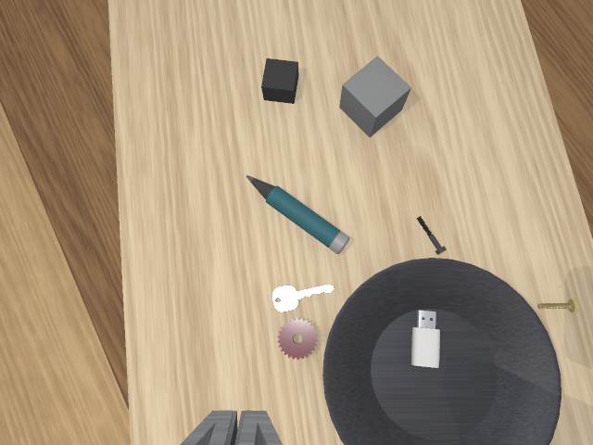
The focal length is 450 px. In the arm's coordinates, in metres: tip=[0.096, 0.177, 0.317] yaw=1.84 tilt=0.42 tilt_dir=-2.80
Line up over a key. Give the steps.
Key: pixel (294, 296)
Where the gripper would land: (290, 360)
Gap right in the image ≈ 0.003 m
Gap up in the image ≈ 0.046 m
Image right, in the arm's axes = (cos(yaw), sin(yaw)) = (cos(1.84), sin(1.84)) = (-0.266, 0.964)
Image up, in the arm's axes = (-sin(yaw), cos(yaw)) = (-0.964, -0.266)
Move = gap right * image right + gap up * image up = 0.003 * (-0.266, 0.964) + 0.046 * (-0.964, -0.266) = (-0.045, -0.009) m
Target = tip + move = (0.096, 0.177) + (-0.045, -0.009) = (0.051, 0.168) m
Length of the move = sqrt((-0.045)^2 + (-0.009)^2) = 0.046 m
Already lined up (within 0.02 m)? 0.046 >= 0.02, so no
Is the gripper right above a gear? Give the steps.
Gear: pixel (295, 347)
Where the gripper would land: (290, 360)
Gap right in the image ≈ 0.004 m
Gap up in the image ≈ 0.010 m
Image right, in the arm's axes = (cos(yaw), sin(yaw)) = (cos(1.84), sin(1.84)) = (-0.266, 0.964)
Image up, in the arm's axes = (-sin(yaw), cos(yaw)) = (-0.964, -0.266)
Move = gap right * image right + gap up * image up = 0.004 * (-0.266, 0.964) + 0.010 * (-0.964, -0.266) = (-0.011, 0.001) m
Target = tip + move = (0.096, 0.177) + (-0.011, 0.001) = (0.085, 0.178) m
Length of the move = sqrt((-0.011)^2 + 0.001^2) = 0.011 m
Lined up (within 0.02 m)? 0.011 < 0.02, so yes
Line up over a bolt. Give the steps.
Bolt: pixel (431, 236)
Where the gripper would land: (290, 360)
Gap right in the image ≈ 0.105 m
Gap up in the image ≈ 0.089 m
Image right, in the arm's axes = (cos(yaw), sin(yaw)) = (cos(1.84), sin(1.84)) = (-0.266, 0.964)
Image up, in the arm's axes = (-sin(yaw), cos(yaw)) = (-0.964, -0.266)
Move = gap right * image right + gap up * image up = 0.105 * (-0.266, 0.964) + 0.089 * (-0.964, -0.266) = (-0.114, 0.078) m
Target = tip + move = (0.096, 0.177) + (-0.114, 0.078) = (-0.018, 0.255) m
Length of the move = sqrt((-0.114)^2 + 0.078^2) = 0.138 m
Already lined up (within 0.02 m)? 0.138 >= 0.02, so no
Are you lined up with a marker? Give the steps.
Marker: pixel (301, 215)
Where the gripper would land: (290, 360)
Gap right in the image ≈ 0.008 m
Gap up in the image ≈ 0.104 m
Image right, in the arm's axes = (cos(yaw), sin(yaw)) = (cos(1.84), sin(1.84)) = (-0.266, 0.964)
Image up, in the arm's axes = (-sin(yaw), cos(yaw)) = (-0.964, -0.266)
Move = gap right * image right + gap up * image up = 0.008 * (-0.266, 0.964) + 0.104 * (-0.964, -0.266) = (-0.102, -0.020) m
Target = tip + move = (0.096, 0.177) + (-0.102, -0.020) = (-0.006, 0.157) m
Length of the move = sqrt((-0.102)^2 + (-0.020)^2) = 0.104 m
Lined up (within 0.02 m)? 0.104 >= 0.02, so no
